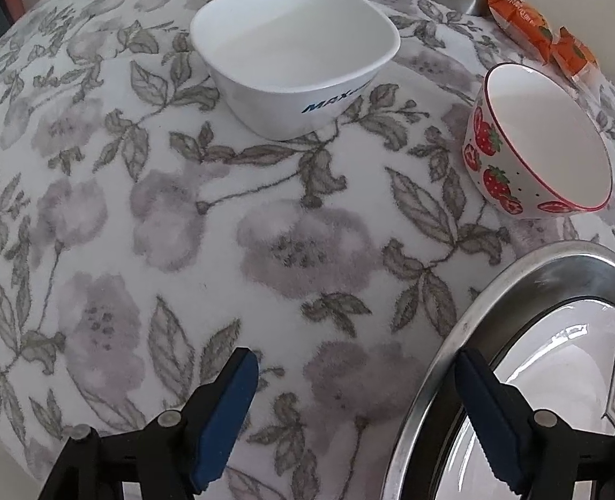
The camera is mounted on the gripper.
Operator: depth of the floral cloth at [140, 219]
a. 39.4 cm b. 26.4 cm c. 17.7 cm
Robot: c
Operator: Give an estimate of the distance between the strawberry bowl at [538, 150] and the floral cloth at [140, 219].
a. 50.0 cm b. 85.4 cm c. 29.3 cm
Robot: c
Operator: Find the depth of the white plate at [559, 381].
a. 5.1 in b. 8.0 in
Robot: a
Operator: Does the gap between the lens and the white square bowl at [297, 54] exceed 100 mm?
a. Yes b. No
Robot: a
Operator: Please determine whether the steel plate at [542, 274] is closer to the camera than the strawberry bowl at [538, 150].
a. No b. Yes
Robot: b
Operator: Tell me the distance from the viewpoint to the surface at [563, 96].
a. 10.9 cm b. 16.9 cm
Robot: b
